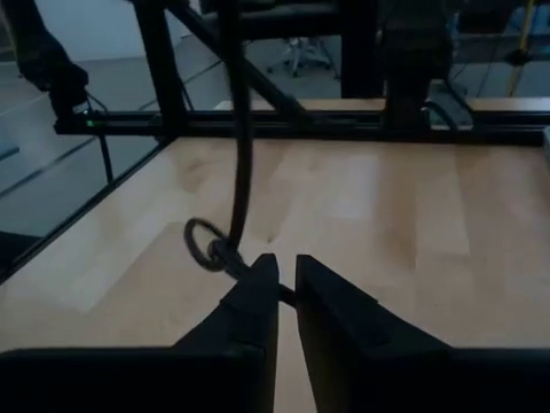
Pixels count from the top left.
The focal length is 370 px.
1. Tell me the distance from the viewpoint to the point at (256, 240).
The camera is 369 mm from the point at (256, 240).
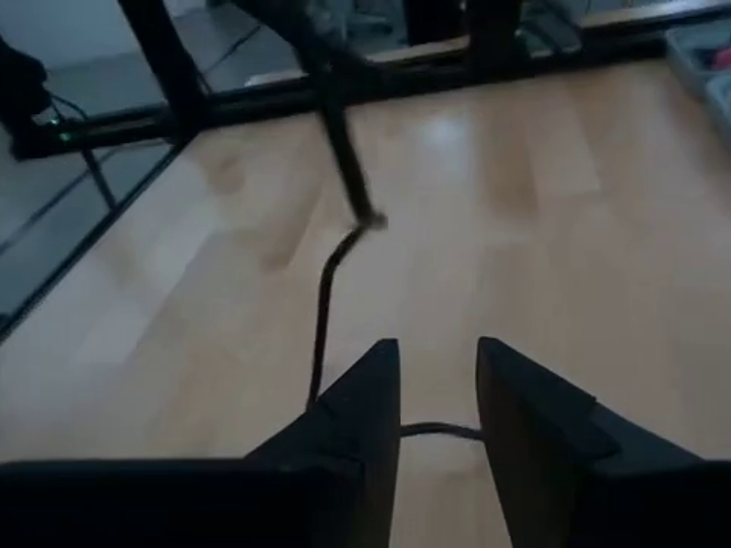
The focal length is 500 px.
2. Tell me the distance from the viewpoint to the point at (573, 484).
The camera is 58 mm from the point at (573, 484).
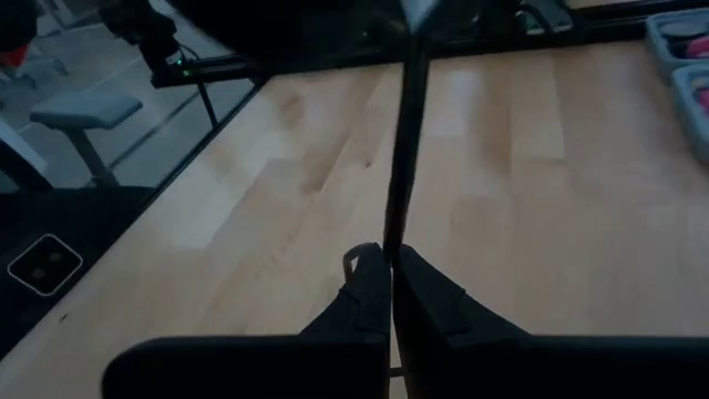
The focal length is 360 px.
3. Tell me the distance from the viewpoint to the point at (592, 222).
The camera is 254 mm from the point at (592, 222).
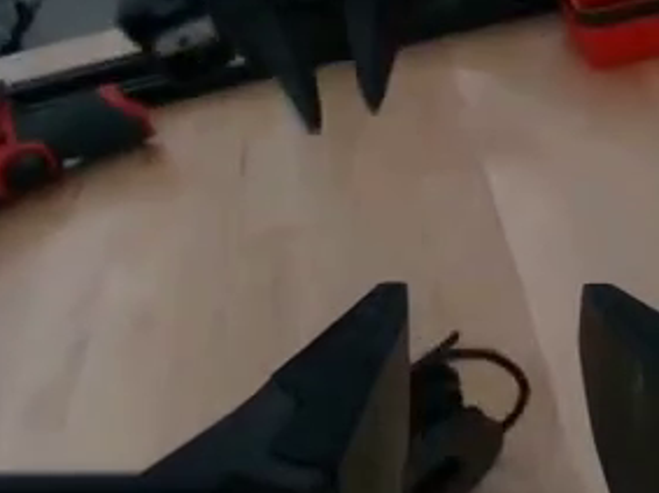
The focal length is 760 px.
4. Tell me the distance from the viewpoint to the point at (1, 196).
The camera is 604 mm from the point at (1, 196).
